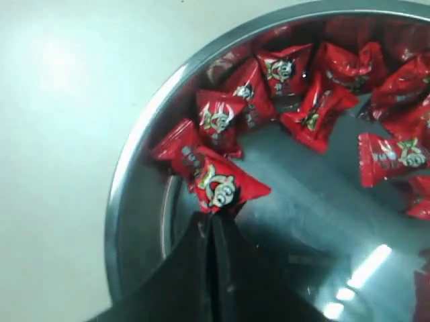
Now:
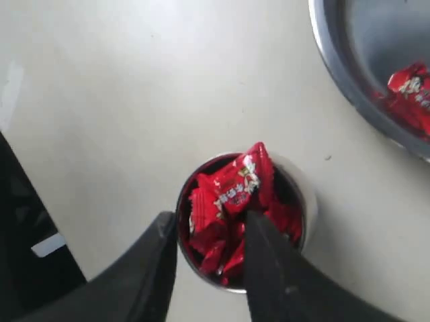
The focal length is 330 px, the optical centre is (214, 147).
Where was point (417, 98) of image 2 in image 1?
out of view
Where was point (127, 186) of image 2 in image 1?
out of view
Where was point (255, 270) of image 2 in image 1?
on the gripper
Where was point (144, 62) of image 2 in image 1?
out of view
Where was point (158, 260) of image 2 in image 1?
on the gripper
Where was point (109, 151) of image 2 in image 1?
out of view
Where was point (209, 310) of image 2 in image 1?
out of view
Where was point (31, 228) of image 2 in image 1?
out of view
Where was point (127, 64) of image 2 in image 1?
out of view
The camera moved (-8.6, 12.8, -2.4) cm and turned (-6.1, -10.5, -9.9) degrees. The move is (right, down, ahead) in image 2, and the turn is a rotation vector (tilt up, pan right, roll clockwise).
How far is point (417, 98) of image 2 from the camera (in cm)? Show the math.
Same point in image 1: out of view, so can't triangulate
Depth by eye ~ 19.1 cm
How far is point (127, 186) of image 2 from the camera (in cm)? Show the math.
Same point in image 1: out of view, so can't triangulate
Depth by eye ~ 27.3 cm
